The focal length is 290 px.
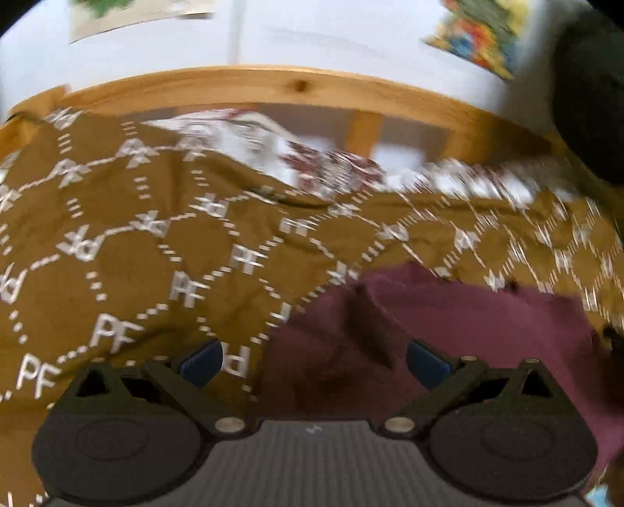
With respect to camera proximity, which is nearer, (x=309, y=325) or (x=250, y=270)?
(x=309, y=325)

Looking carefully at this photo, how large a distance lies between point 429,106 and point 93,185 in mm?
480

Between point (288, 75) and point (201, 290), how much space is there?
0.317 m

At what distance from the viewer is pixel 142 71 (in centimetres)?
32.1

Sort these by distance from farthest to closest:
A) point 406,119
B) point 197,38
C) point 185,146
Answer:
point 406,119
point 197,38
point 185,146

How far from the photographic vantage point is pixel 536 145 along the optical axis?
454mm

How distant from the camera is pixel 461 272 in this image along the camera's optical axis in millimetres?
284

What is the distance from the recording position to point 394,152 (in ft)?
1.536

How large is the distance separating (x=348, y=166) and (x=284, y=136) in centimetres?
10.2

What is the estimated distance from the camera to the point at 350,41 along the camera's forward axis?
1.188 ft

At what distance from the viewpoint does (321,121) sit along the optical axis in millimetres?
410

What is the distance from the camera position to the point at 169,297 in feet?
0.678

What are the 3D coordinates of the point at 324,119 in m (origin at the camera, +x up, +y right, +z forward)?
(0.235, 0.015, 0.408)

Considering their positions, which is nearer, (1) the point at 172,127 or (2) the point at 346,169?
(1) the point at 172,127

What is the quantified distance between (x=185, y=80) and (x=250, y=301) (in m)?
0.329

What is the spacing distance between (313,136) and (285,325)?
1.053 feet

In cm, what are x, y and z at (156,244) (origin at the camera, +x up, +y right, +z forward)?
(2.2, -13.4, 21.9)

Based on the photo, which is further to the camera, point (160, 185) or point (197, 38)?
point (197, 38)

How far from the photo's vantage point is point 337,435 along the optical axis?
0.056m

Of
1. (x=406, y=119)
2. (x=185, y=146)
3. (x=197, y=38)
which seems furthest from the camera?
(x=406, y=119)

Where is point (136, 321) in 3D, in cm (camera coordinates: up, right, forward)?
(-3.7, -13.0, 18.0)

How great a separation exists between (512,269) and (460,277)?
0.302 ft

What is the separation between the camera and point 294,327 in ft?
0.747
